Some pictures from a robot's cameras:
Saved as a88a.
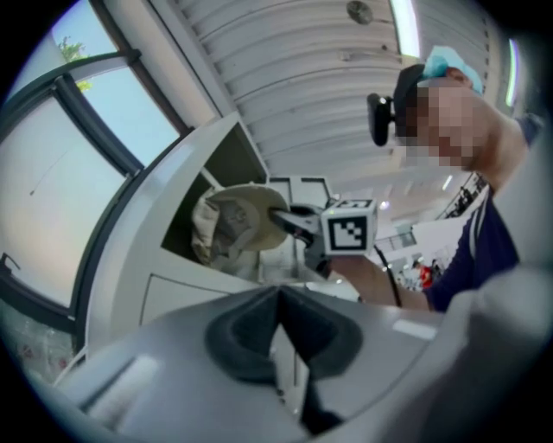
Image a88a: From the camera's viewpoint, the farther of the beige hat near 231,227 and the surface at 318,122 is the surface at 318,122.
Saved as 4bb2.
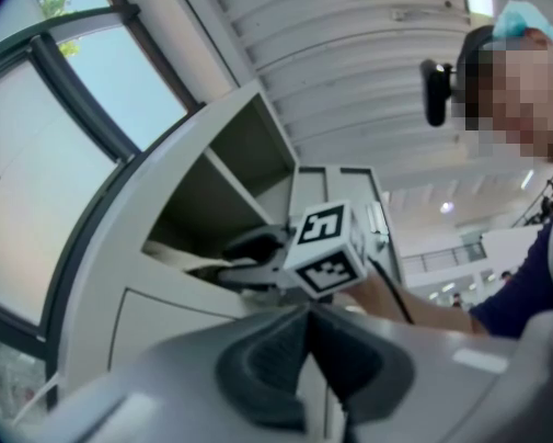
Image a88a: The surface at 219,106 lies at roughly 861 mm from the camera.
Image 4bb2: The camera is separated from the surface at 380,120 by 1167 mm.
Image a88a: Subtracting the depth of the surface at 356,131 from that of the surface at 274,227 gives -923 mm.
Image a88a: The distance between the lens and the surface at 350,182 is 1568 mm.
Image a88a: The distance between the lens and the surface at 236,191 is 241 mm.
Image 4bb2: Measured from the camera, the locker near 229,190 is 320 mm away.
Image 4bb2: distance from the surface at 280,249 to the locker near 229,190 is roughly 173 mm
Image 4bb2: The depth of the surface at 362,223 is 363 mm.
